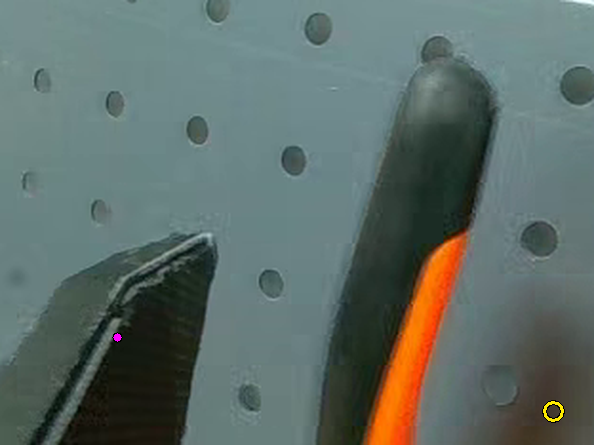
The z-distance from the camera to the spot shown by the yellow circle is 11.7 centimetres.
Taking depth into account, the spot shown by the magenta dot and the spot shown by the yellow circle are 7.5 centimetres apart.
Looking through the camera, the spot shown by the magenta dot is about 7.3 centimetres away.
